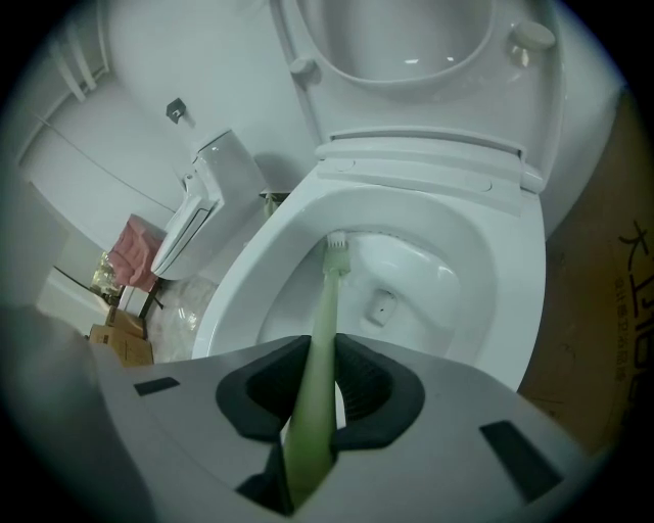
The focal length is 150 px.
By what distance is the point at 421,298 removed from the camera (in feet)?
0.857

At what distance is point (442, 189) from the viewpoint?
145mm

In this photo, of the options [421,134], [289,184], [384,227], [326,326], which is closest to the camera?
[326,326]

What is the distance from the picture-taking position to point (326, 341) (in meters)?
0.103

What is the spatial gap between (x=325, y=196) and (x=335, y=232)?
68mm

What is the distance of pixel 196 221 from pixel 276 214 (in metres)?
0.523

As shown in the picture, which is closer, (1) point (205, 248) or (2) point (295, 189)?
(2) point (295, 189)

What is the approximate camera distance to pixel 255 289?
0.705 feet

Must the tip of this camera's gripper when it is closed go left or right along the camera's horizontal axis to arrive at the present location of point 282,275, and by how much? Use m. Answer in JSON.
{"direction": "left", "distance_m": 0.064}

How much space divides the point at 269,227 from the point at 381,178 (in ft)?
0.602

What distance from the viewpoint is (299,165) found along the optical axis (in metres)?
0.728

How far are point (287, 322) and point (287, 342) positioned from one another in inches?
8.46

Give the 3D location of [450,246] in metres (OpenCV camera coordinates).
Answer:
(0.165, -0.016, 0.174)

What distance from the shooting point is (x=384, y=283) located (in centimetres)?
34.0

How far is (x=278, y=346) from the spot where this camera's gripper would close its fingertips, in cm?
3.1

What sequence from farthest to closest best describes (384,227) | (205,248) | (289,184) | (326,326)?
(289,184)
(205,248)
(384,227)
(326,326)

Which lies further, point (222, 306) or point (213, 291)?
point (213, 291)

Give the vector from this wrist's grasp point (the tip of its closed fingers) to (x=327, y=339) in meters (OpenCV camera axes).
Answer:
(0.008, 0.006, -0.002)

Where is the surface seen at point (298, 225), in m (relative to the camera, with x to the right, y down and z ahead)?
(-0.044, -0.053, 0.241)

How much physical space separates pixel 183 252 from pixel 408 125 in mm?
817

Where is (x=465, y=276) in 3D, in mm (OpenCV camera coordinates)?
(180, 23, 160)

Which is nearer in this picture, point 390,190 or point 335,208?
point 390,190

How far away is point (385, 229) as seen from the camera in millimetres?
267

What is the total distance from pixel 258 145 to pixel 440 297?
1.054m

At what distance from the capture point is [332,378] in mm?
86

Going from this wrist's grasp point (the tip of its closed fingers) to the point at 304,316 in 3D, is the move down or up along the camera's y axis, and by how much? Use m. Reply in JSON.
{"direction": "down", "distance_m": 0.066}

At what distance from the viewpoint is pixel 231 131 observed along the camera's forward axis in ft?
1.519
